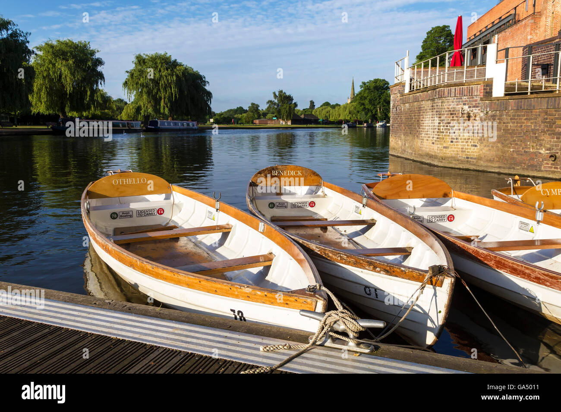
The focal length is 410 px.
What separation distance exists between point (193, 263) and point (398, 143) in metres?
23.1

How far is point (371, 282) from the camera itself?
17.1 feet

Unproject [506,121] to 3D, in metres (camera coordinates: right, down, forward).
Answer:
(9.55, -3.59, 17.12)

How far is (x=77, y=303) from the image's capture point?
15.3 feet

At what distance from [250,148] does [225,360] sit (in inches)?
1235

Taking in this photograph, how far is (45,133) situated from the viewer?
48406 millimetres

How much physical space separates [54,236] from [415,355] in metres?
8.23

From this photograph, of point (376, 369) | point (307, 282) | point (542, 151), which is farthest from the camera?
point (542, 151)

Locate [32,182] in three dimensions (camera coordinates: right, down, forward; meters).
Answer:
(-9.66, -0.93, 15.75)

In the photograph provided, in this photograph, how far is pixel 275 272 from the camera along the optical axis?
5.52 metres

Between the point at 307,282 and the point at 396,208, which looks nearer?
the point at 307,282

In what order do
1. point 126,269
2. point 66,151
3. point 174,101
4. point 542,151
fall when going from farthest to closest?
point 174,101 > point 66,151 > point 542,151 > point 126,269

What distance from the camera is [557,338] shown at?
5.09 meters

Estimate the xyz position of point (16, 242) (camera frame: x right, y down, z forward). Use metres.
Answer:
(-5.59, 0.77, 8.58)

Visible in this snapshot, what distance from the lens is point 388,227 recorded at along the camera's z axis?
7156 millimetres

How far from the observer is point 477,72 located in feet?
90.8

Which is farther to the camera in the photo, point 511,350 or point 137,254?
point 137,254

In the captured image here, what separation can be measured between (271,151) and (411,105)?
11.9 metres

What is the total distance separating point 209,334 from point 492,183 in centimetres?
1508

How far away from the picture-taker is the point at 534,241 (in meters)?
6.22

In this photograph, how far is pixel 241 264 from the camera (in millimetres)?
5383

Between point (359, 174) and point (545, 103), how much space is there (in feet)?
25.7
